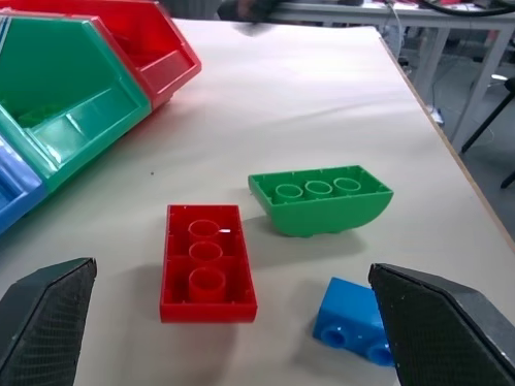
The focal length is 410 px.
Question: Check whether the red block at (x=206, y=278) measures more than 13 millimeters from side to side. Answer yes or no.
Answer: Yes

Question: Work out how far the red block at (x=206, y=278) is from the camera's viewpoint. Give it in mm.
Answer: 146

